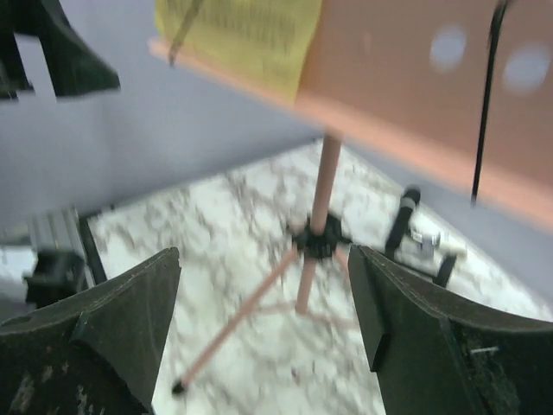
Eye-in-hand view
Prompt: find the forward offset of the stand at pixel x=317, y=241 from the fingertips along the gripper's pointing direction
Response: Something like 16 cm.

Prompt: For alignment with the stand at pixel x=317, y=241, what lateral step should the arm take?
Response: It's 5 cm right.

